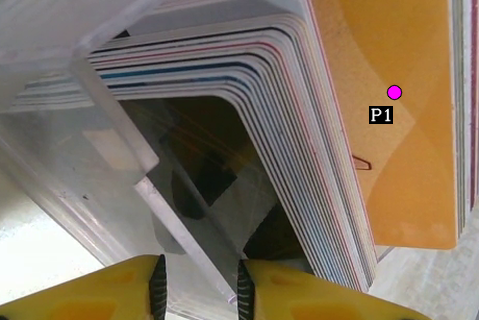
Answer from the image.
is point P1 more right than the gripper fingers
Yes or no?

yes

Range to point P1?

approx. 0.080 meters

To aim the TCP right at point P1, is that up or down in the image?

up

